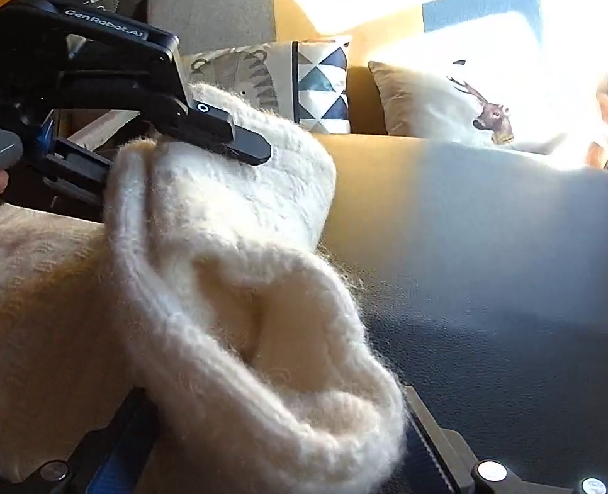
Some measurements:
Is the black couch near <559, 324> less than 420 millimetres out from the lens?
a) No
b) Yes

b) Yes

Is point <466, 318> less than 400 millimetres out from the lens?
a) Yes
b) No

a) Yes

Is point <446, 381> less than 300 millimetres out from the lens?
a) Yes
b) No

a) Yes

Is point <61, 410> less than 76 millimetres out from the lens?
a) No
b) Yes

a) No

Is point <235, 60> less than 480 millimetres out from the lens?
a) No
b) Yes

a) No

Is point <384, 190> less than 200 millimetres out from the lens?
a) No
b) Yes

a) No

